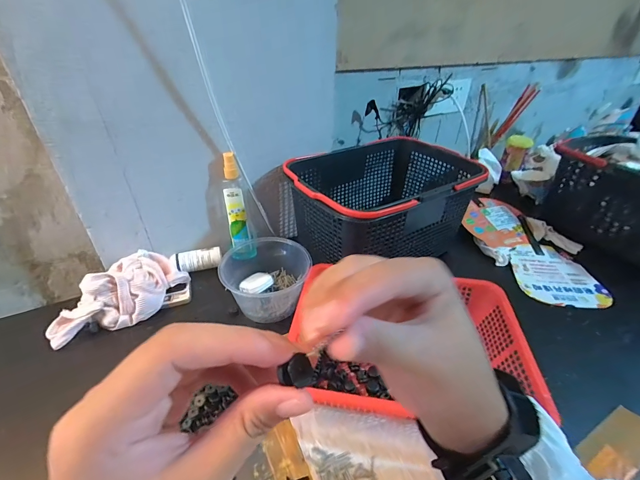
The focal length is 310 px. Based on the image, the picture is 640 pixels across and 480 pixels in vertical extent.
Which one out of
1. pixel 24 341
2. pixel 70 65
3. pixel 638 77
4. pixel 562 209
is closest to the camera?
pixel 70 65

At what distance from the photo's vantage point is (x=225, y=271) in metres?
0.490

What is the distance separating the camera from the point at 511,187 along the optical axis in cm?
97.2

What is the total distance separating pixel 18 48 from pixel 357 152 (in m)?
0.546

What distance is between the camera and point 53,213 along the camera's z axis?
0.568m

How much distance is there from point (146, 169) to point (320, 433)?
0.474 m

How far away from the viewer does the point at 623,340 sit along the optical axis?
1.648ft

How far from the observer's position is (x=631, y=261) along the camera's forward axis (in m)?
0.661

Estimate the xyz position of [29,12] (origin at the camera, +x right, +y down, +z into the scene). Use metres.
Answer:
(-0.343, -0.269, 0.367)

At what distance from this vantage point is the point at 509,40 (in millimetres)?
806

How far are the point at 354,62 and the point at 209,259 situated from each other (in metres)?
0.522

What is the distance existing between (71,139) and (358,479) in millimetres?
580

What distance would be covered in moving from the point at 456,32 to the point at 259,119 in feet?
2.059

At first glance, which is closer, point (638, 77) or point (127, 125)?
point (127, 125)

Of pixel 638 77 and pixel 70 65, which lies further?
pixel 638 77

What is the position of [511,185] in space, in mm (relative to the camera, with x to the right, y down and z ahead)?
(598, -171, 973)

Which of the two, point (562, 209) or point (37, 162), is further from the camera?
point (562, 209)

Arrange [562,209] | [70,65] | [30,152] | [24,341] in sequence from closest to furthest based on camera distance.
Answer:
[70,65] → [24,341] → [30,152] → [562,209]

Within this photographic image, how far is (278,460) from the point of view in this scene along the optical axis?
35.2cm

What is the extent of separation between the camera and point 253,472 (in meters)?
0.342

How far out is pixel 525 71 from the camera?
91.7 cm

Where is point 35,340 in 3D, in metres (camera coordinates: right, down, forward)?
(-0.418, 0.147, 0.457)

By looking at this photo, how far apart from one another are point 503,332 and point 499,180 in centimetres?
73.1
